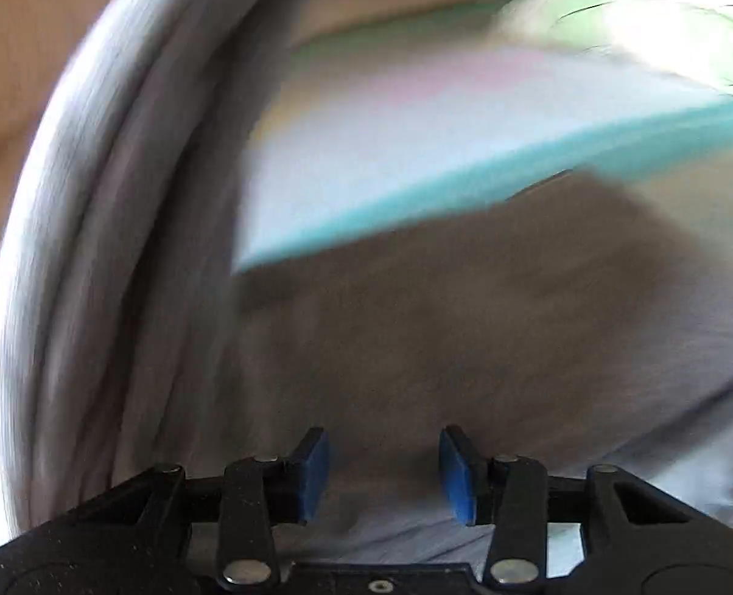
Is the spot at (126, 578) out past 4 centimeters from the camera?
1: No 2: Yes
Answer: 2
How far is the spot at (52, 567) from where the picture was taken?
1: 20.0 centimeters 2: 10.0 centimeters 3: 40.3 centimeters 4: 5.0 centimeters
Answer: 4
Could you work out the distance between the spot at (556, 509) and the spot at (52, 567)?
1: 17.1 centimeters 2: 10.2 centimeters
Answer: 2
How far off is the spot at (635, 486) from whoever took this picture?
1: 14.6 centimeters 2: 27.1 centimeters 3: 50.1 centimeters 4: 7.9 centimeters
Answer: 4
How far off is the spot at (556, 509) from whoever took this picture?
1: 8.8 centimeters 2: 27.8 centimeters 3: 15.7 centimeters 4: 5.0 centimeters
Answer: 1
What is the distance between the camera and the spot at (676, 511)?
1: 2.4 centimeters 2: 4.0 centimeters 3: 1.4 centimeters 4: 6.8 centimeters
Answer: 4
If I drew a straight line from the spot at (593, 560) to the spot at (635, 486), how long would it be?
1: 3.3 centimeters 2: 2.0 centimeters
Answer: 1
